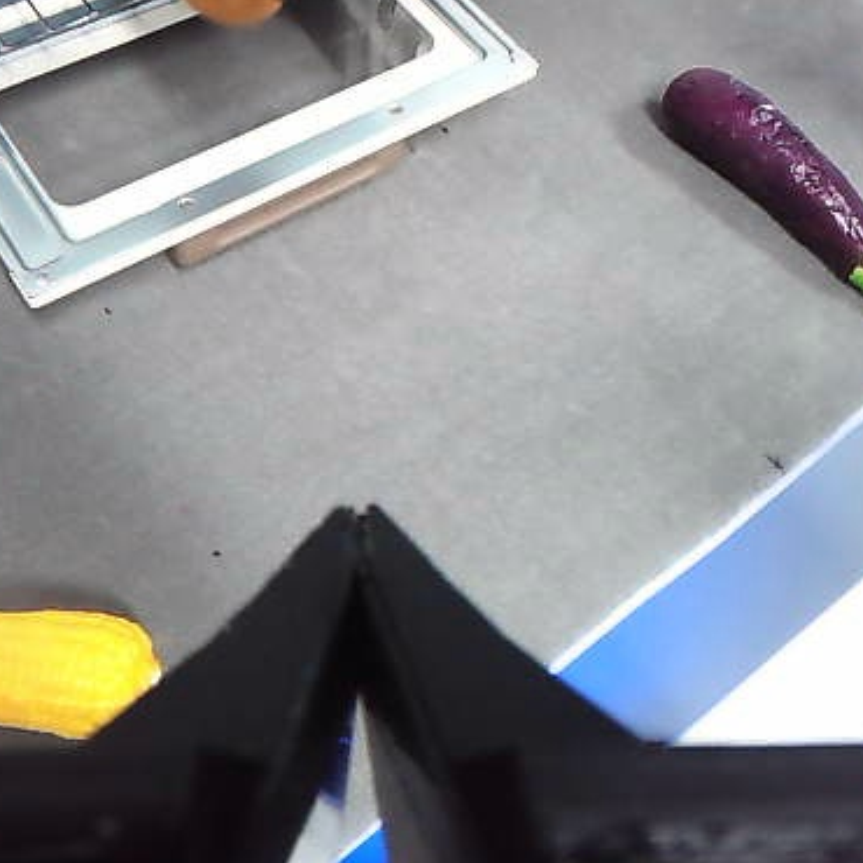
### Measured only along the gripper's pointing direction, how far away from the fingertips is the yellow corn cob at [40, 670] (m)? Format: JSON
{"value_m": 0.221}

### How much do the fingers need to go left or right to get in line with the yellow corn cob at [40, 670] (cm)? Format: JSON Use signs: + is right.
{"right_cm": -11.8}

